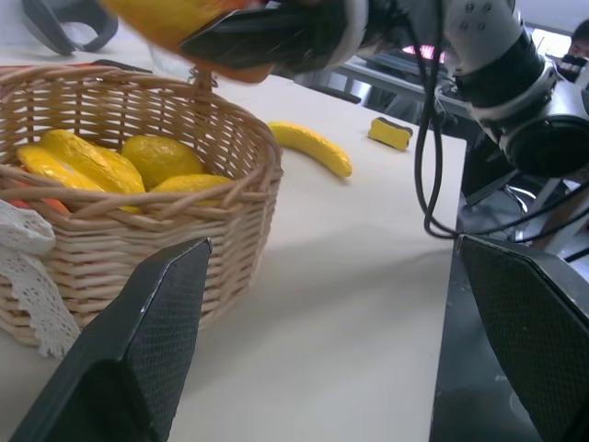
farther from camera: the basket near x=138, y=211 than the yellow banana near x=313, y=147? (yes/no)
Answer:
no
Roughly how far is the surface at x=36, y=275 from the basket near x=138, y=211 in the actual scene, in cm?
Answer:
5.3 cm
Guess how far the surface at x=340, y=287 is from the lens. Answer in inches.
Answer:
11.8 in
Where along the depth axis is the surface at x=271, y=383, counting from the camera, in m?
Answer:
0.215 m
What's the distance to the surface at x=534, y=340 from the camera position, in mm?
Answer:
69 mm
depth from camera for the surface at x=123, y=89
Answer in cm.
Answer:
29.0 cm
